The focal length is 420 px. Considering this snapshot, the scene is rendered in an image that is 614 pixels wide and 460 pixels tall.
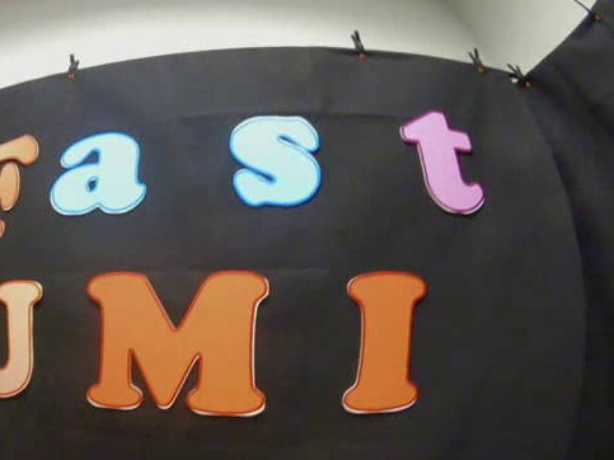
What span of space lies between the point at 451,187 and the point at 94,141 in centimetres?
84.2

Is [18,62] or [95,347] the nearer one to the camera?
[95,347]

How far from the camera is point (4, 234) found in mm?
815

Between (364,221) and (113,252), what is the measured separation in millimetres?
535

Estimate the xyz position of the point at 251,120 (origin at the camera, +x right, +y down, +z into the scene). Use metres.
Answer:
(-0.109, -0.290, 0.936)

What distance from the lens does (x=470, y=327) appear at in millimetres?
828

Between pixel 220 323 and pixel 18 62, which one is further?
pixel 18 62

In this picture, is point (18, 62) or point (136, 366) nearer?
point (136, 366)

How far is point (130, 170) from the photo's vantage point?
88.0 centimetres

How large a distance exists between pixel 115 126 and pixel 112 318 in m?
0.537

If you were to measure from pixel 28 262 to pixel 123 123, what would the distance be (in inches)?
17.82

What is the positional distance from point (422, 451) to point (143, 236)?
78.9 cm

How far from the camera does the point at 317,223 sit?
0.866m

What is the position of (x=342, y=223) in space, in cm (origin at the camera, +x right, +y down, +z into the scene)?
(7.5, -1.8, 87.0)

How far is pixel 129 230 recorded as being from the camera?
83.2 centimetres

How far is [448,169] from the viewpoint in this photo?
0.943 meters

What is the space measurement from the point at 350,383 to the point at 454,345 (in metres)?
0.244

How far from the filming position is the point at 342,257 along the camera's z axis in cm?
84.6

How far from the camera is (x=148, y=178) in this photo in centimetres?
87.5

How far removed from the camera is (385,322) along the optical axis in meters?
0.814

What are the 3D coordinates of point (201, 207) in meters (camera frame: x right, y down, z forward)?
(-0.217, -0.055, 0.859)
